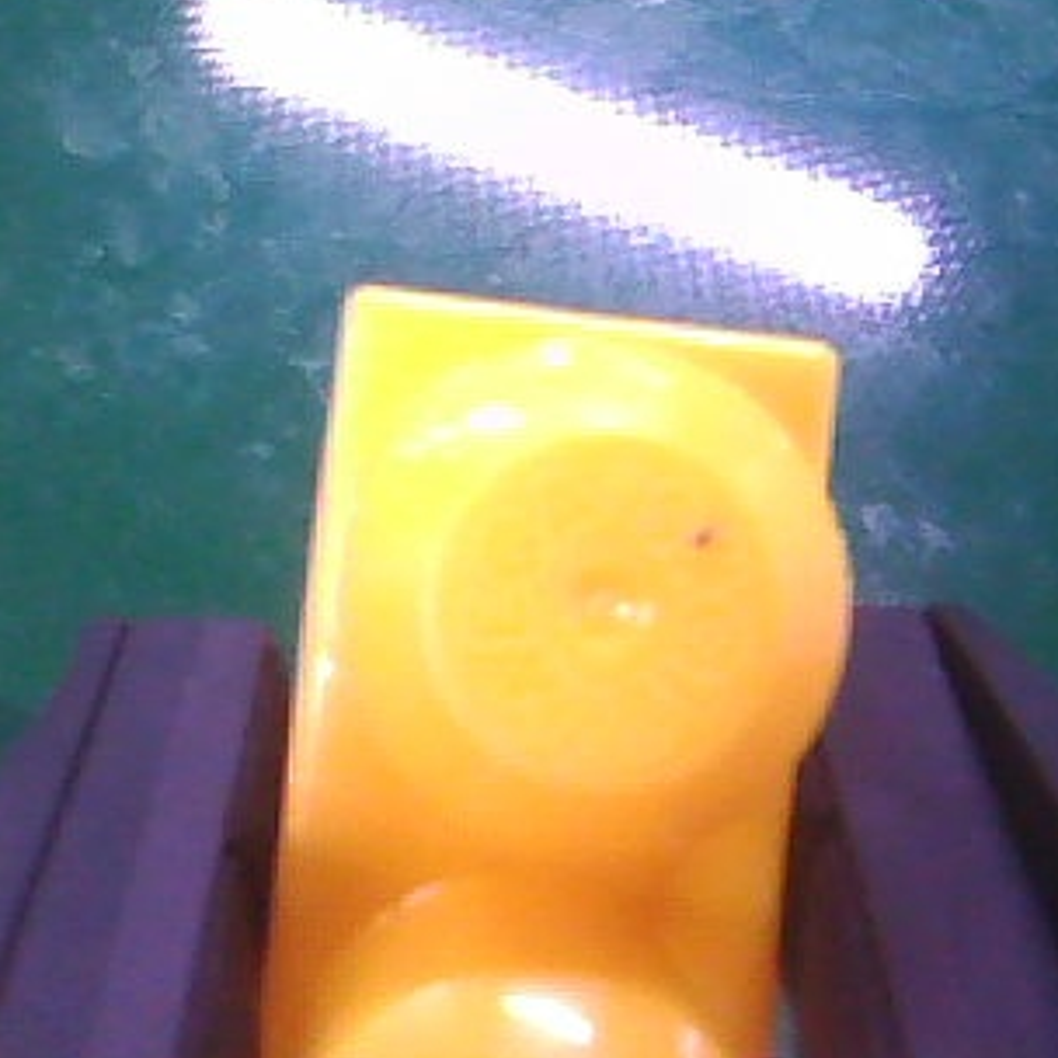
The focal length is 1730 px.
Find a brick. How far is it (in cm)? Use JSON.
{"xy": [579, 617], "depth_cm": 9.4}
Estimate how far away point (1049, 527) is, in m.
0.363
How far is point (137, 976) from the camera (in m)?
0.079
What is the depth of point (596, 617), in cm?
9.3
